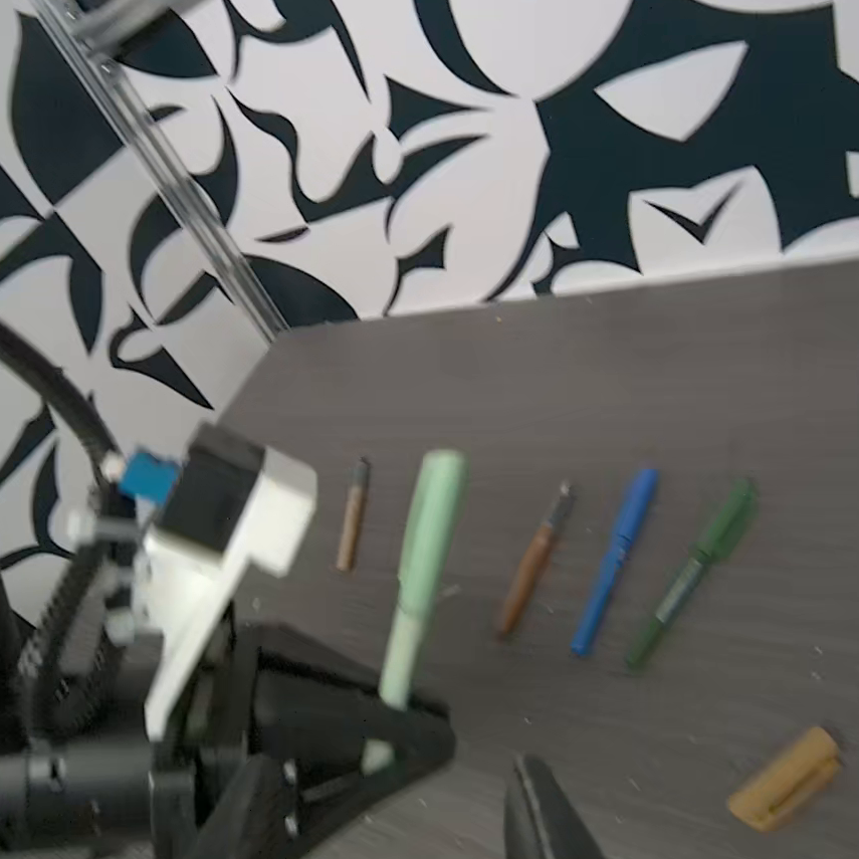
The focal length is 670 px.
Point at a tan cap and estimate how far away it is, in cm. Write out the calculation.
Position in the image: (784, 780)
Edge pixels: (742, 821), (836, 741)
Span in the image = √((836 - 742)² + (821 - 741)²) = 123 px
True span ≈ 5.7 cm
Depth = focal length · true span / span in the image = 670 · 5.7 / 123 = 31.0 cm
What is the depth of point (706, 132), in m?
0.566
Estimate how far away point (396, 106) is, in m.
0.682
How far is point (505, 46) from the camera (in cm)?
59.4
